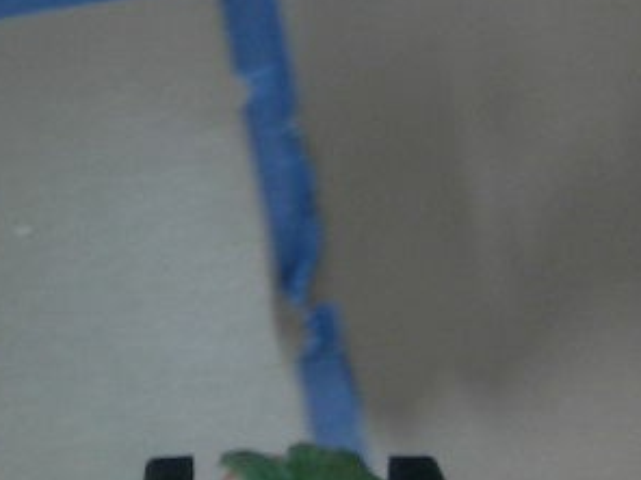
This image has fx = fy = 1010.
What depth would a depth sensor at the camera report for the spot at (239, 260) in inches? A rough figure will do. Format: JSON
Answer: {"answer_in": 7}
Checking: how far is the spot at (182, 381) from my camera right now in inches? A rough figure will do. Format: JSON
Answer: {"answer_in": 7}
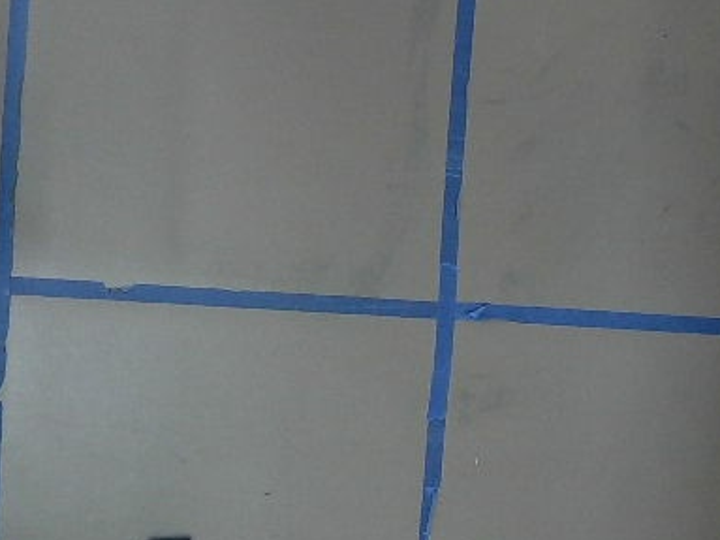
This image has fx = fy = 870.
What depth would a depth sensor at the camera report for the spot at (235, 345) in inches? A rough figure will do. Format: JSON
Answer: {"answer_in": 19}
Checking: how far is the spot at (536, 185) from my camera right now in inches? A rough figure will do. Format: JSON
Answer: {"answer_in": 19}
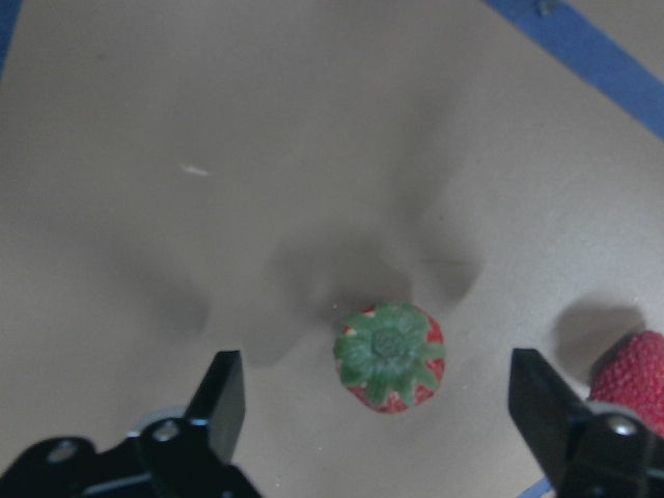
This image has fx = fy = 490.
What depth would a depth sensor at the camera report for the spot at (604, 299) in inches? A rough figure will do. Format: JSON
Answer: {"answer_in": 6}
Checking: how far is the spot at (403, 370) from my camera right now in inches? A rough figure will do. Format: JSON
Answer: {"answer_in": 5}
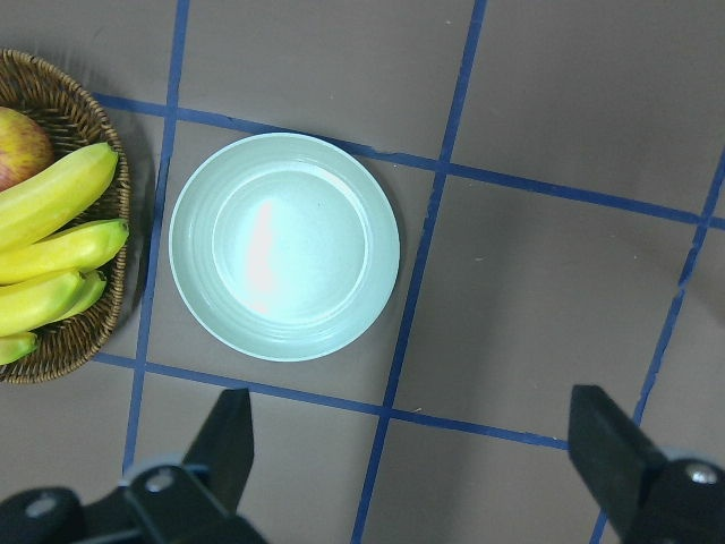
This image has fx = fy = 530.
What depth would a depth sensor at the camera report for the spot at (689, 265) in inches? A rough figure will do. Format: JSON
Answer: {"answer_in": 19}
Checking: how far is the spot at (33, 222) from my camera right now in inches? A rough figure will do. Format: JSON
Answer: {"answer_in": 16}
